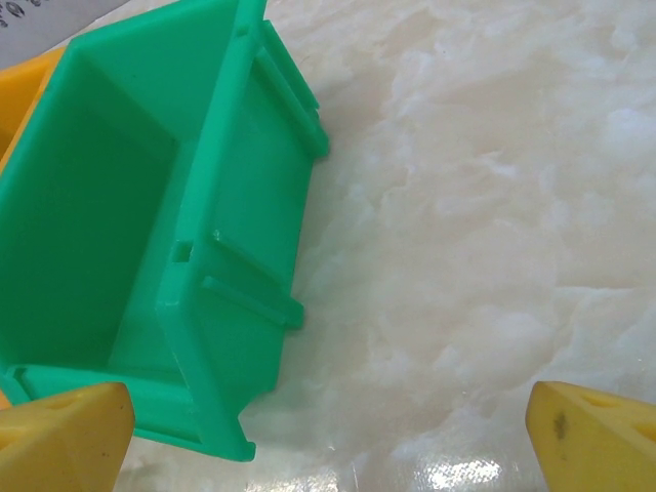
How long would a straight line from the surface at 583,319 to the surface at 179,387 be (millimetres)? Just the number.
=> 142
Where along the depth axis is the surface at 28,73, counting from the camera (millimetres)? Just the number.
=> 220
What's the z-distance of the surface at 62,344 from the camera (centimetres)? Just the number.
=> 18.7
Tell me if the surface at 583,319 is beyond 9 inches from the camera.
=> no
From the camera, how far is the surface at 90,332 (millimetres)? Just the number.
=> 201
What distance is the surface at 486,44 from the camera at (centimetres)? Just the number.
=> 20.1
